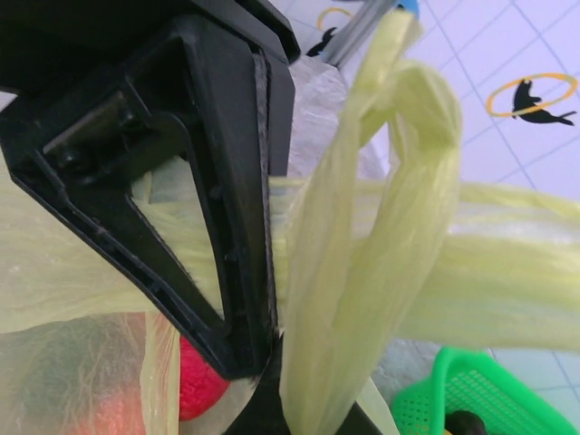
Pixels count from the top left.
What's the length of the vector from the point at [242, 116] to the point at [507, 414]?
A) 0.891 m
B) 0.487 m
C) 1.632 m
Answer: B
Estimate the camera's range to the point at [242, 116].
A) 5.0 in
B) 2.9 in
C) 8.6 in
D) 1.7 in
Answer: B
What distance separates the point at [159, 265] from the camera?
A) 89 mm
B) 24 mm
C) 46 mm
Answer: A
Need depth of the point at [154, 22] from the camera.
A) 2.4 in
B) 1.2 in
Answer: A
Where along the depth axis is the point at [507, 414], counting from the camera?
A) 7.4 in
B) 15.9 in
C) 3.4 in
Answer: B
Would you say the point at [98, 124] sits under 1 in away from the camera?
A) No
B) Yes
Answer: A
